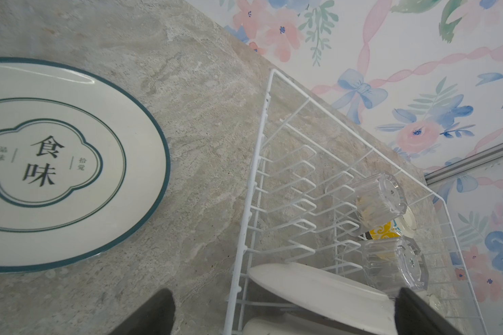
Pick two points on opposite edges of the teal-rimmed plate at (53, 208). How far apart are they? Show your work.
Actual span ≈ 18.0 cm
Opposite edges: (67, 66), (67, 264)
Apparent span = 264 − 66 = 198 px
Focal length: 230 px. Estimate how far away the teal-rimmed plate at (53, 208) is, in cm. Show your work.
Distance = focal length × actual span / apparent span = 230 × 18.0 / 198 = 20.9 cm
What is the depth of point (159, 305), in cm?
8.2
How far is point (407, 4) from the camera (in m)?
0.421
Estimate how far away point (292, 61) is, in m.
0.511
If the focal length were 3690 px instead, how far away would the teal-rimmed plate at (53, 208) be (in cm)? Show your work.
Distance = focal length × actual span / apparent span = 3690 × 18.0 / 198 = 335.5 cm
